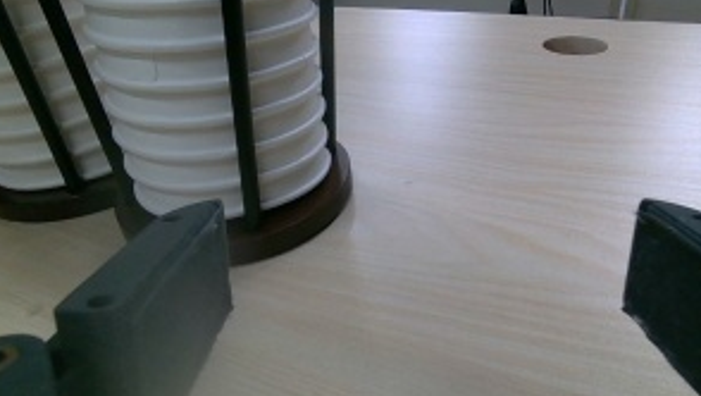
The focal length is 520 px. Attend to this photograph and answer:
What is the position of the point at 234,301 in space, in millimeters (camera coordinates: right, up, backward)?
(-42, -38, -194)

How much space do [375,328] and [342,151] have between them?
10.6 cm

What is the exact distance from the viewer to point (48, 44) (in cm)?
22.4

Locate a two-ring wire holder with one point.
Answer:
[237,89]

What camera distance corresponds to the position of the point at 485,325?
171mm

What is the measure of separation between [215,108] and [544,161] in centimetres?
16.2

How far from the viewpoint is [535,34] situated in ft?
1.410

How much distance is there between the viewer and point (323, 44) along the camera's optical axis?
0.749ft

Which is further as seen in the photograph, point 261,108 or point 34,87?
point 34,87

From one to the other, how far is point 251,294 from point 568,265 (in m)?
0.120

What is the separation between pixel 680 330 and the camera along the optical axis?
0.273 ft

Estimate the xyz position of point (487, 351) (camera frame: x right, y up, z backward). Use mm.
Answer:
(44, -49, -163)

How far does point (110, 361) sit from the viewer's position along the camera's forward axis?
0.219ft

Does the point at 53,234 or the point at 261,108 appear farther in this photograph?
the point at 53,234

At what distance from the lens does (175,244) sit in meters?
0.083

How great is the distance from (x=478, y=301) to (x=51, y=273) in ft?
0.566

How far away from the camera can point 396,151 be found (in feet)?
0.915
